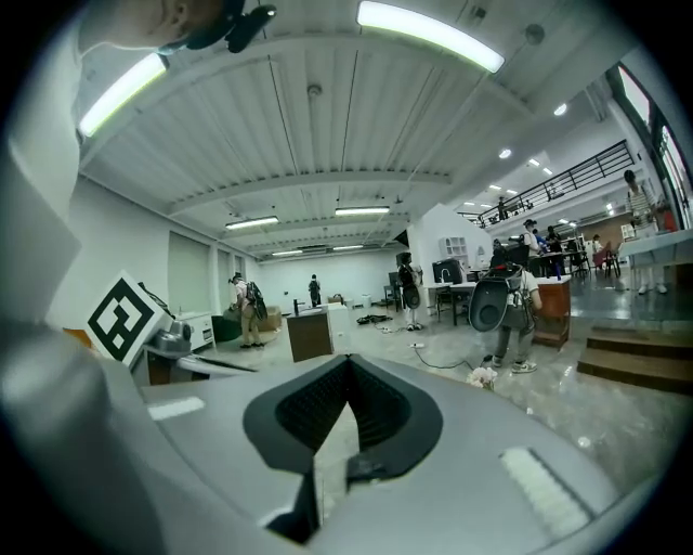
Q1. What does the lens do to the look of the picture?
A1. Fisheye distortion with dark, rounded corners

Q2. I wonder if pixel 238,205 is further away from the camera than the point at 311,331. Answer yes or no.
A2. yes

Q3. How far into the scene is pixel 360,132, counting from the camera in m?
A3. about 1.62 m

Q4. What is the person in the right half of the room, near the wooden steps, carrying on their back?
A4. A large dark backpack-like device

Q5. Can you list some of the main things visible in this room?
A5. People, tables, chairs, ceiling lights, wooden steps, a black-and-white marker

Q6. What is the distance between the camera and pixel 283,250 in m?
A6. about 4.77 m

